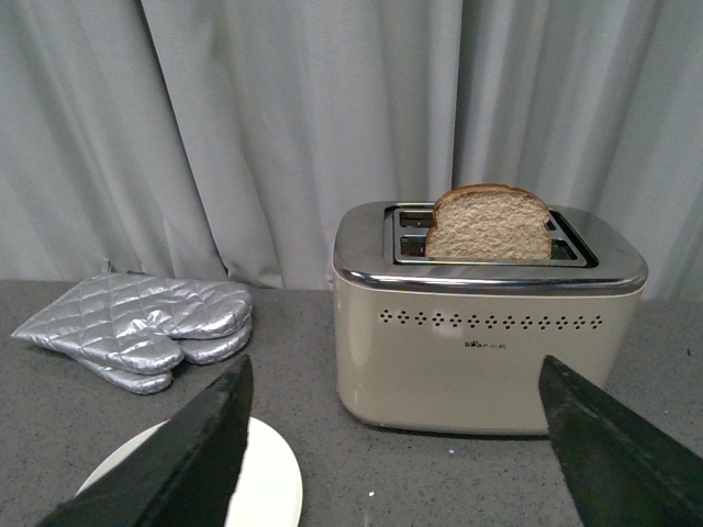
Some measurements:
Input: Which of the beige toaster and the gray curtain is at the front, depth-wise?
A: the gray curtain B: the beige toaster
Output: B: the beige toaster
